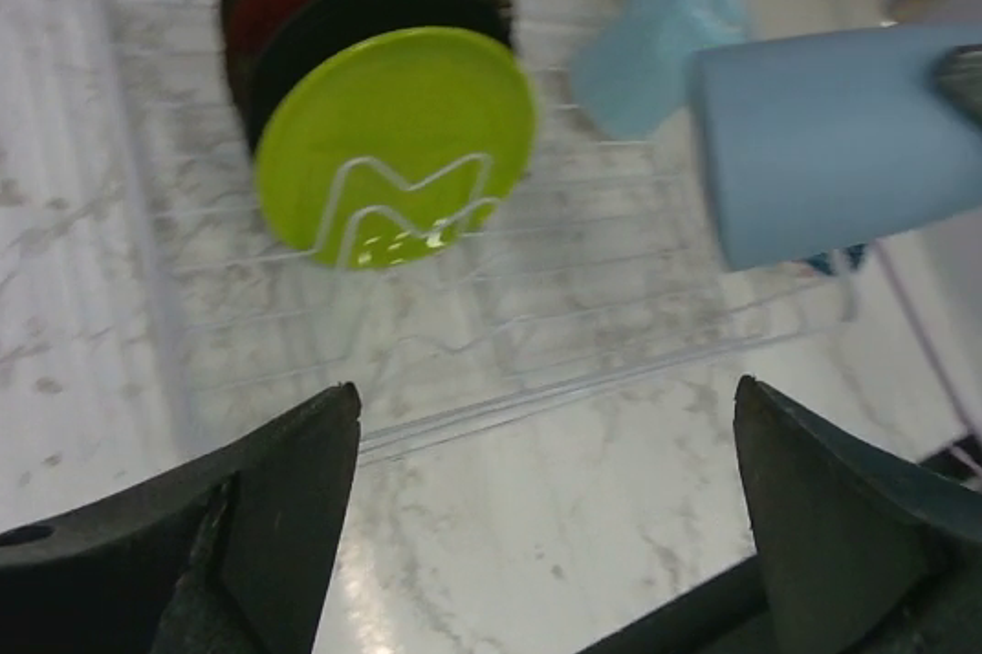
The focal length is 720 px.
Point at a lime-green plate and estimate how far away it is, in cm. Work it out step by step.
Position in the image: (405, 105)
Opposite edges: (257, 182), (533, 113)
Span in pixels = √((533 - 257)² + (182 - 113)²) = 284 px
Real span ≈ 14.5 cm
Depth = focal length × real span / span in pixels = 720 × 14.5 / 284 = 36.8 cm
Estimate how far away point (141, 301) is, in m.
0.354
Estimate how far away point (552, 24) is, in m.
0.557
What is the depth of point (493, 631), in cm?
39.9
